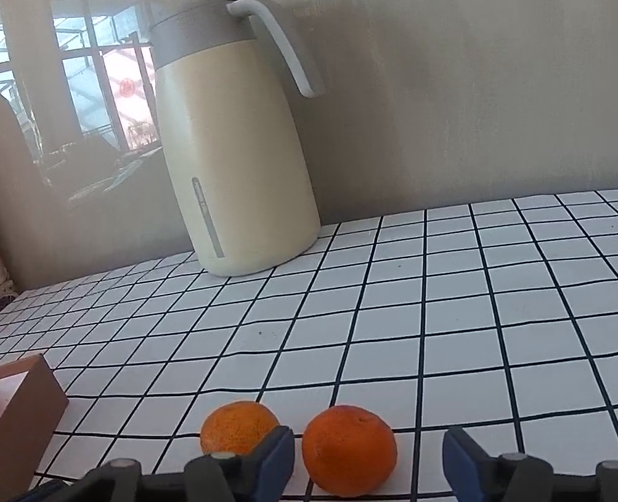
Which sits in front relative to the camera, the surface at <328, 207> or the surface at <243, 124>?
a. the surface at <243, 124>
b. the surface at <328, 207>
-> a.
Which sits in front relative to the camera, the surface at <238, 437> or the surface at <371, 152>?
a. the surface at <238, 437>
b. the surface at <371, 152>
-> a.
Which sits in front relative to the camera, the surface at <413, 366> or the surface at <432, 78>?
a. the surface at <413, 366>
b. the surface at <432, 78>
-> a.
At what distance from the camera does the surface at <385, 111> appear?
a. 47.9 centimeters
b. 20.2 centimeters
c. 31.1 centimeters
d. 73.9 centimeters
-> a.
how far between the surface at <432, 78> and the surface at <243, 124>
a. 20.5 centimeters
b. 29.9 centimeters
c. 43.7 centimeters
d. 14.0 centimeters
-> a.
